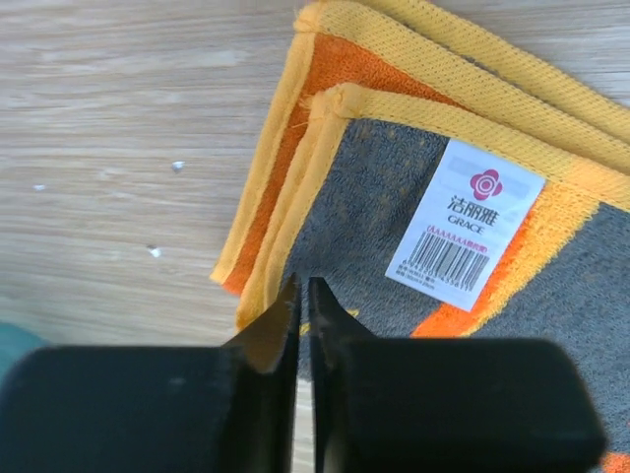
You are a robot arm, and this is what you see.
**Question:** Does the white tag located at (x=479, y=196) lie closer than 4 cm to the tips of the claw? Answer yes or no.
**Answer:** No

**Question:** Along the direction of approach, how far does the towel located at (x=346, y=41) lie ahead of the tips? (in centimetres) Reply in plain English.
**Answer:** Measured along the approach axis, the fingertips are short of the towel located at (x=346, y=41) by 3.3 cm.

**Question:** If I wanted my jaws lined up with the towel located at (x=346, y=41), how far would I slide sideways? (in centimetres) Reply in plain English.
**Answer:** Relative to the jaws, the side-to-side position of the towel located at (x=346, y=41) is 1.3 cm right.

